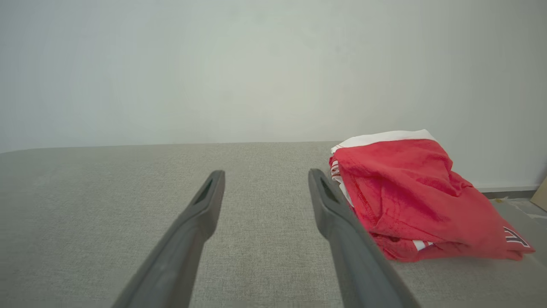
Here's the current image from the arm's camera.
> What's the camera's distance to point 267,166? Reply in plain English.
Point 267,166 is at a depth of 37.8 centimetres.
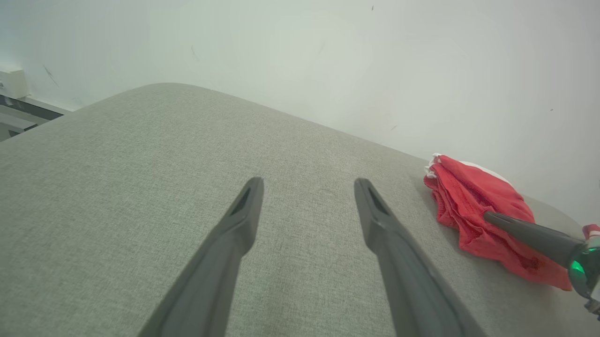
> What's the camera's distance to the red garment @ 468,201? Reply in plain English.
The red garment @ 468,201 is at a depth of 28.0 centimetres.
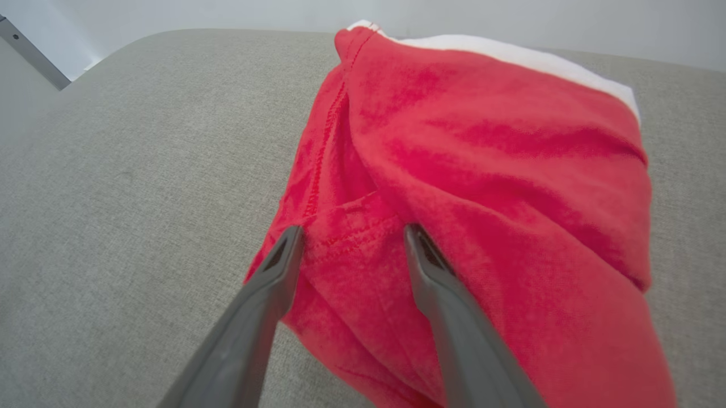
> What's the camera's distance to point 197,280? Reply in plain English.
Point 197,280 is at a depth of 15.6 centimetres.
